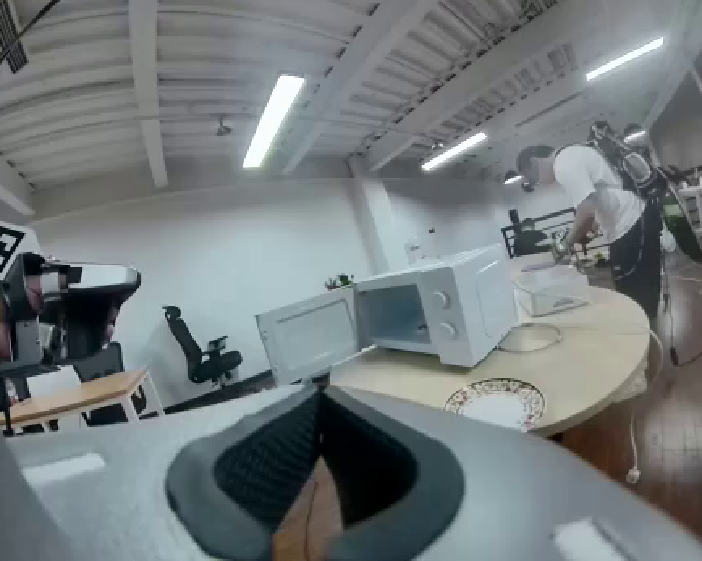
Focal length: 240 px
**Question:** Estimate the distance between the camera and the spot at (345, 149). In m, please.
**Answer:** ~3.56 meters

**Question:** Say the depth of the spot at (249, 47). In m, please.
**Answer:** ~1.34 meters

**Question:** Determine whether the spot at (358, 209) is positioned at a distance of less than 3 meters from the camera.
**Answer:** no

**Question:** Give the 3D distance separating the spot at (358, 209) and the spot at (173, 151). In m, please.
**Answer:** ~2.82 meters

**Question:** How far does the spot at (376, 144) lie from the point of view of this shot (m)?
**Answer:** ~3.61 meters

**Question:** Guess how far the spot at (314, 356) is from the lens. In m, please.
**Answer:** ~0.78 meters

